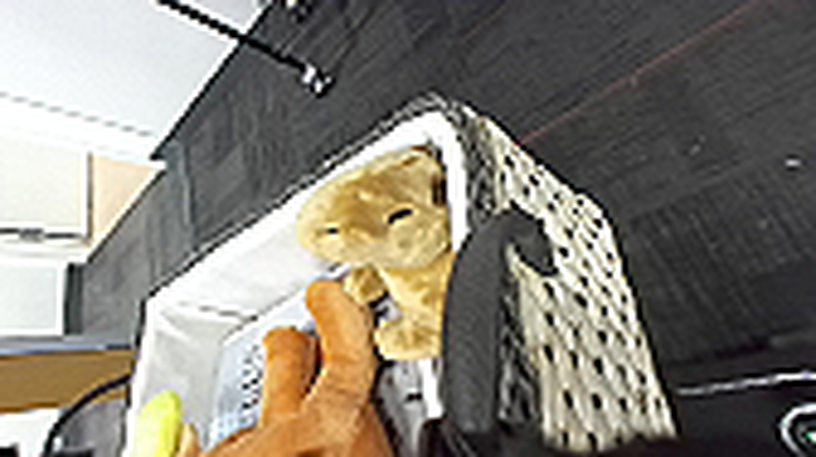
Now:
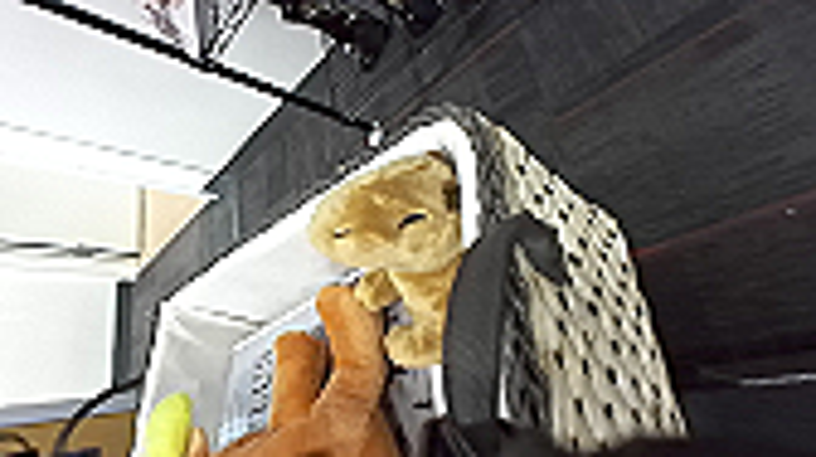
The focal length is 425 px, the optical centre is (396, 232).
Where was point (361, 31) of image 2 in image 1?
out of view
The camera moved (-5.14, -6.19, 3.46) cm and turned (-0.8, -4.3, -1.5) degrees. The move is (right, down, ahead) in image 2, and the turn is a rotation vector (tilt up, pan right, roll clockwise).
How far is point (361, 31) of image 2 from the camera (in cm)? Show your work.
In image 1: out of view, so can't triangulate
Depth by eye: about 134.3 cm
